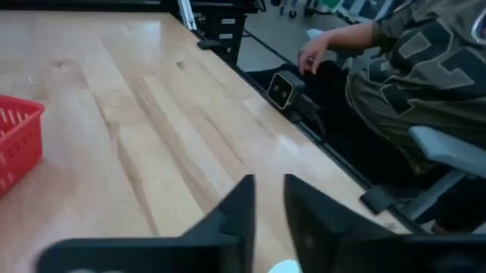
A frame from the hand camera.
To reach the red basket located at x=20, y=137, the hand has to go left.
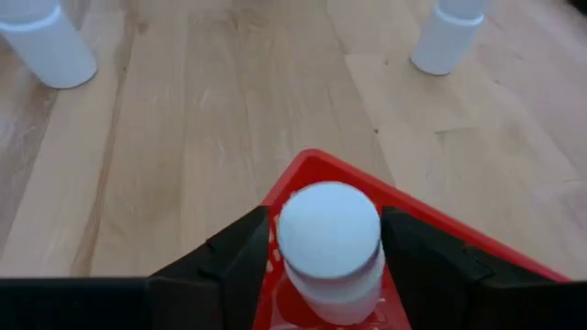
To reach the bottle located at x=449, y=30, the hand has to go right.
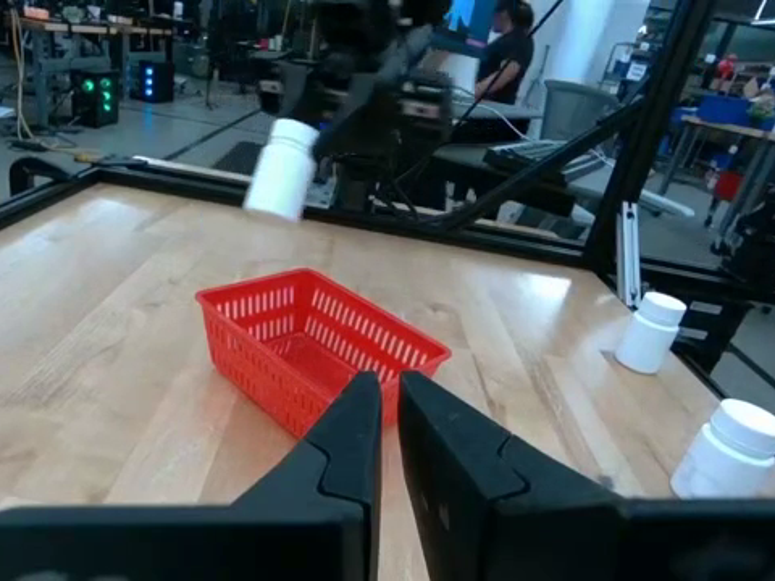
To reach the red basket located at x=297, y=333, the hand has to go left.
